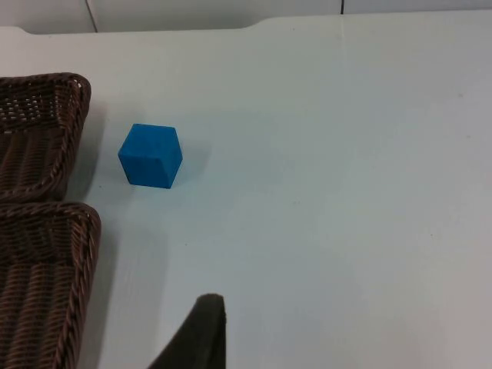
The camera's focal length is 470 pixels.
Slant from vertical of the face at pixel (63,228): 17°
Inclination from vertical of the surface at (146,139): 89°
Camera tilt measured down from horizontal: 48°
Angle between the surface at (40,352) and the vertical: 88°
